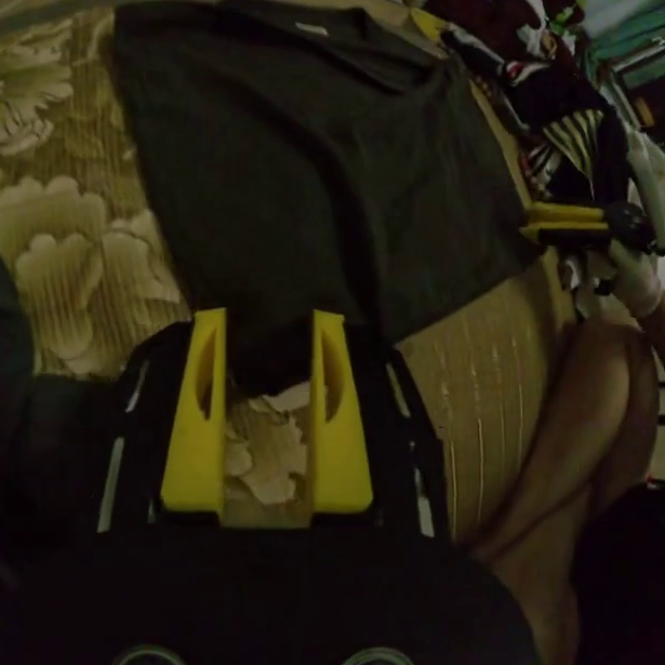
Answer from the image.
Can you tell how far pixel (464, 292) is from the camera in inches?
13 inches
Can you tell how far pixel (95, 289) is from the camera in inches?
6 inches
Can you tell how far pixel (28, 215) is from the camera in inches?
5 inches
